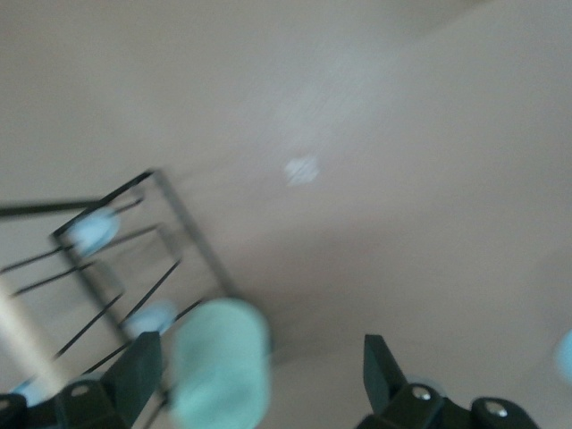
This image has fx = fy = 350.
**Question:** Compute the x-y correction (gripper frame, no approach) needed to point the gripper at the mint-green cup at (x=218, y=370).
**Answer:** left: 4.5 cm / down: 7.9 cm

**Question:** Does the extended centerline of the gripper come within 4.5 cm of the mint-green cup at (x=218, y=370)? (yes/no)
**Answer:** no

